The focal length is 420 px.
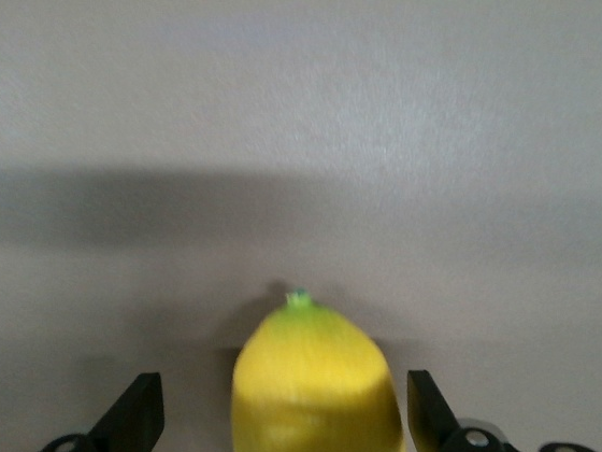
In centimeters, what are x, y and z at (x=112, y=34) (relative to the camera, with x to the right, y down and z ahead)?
(-6.6, -6.7, 14.7)

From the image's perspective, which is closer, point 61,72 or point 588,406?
point 61,72

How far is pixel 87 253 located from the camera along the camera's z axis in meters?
0.16

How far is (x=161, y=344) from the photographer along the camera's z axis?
0.538ft

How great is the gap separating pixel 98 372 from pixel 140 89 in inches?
4.31

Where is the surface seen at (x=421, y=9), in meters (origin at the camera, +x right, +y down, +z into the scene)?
(0.045, -0.080, 0.150)

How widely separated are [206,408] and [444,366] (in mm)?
99

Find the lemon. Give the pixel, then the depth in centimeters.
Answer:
[316, 397], 12.1 centimeters

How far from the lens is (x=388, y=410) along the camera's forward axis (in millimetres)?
131

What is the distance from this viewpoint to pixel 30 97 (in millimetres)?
148

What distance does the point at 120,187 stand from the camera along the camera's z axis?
15.4 cm

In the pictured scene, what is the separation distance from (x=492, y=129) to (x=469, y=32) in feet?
0.12

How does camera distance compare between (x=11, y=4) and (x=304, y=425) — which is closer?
(x=304, y=425)

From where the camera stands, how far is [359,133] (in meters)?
0.16

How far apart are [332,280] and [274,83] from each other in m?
0.08

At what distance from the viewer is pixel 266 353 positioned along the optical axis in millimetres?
131

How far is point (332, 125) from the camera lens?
0.508ft

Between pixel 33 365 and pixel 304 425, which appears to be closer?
pixel 304 425
